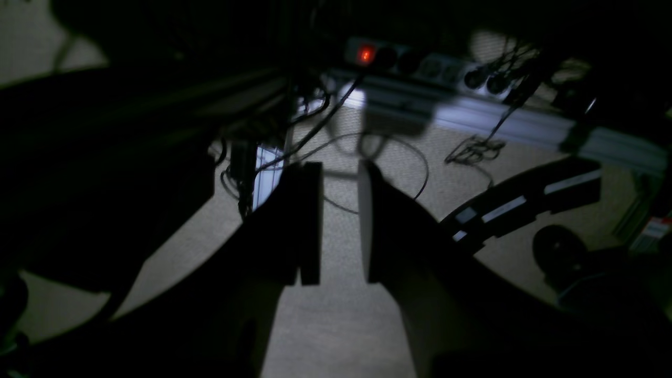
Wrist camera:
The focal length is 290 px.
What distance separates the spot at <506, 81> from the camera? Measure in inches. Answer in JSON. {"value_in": 14.7}
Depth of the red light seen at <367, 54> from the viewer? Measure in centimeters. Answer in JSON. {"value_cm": 36.7}
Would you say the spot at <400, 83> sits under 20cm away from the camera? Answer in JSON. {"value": false}
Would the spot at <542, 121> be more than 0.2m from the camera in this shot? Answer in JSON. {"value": true}
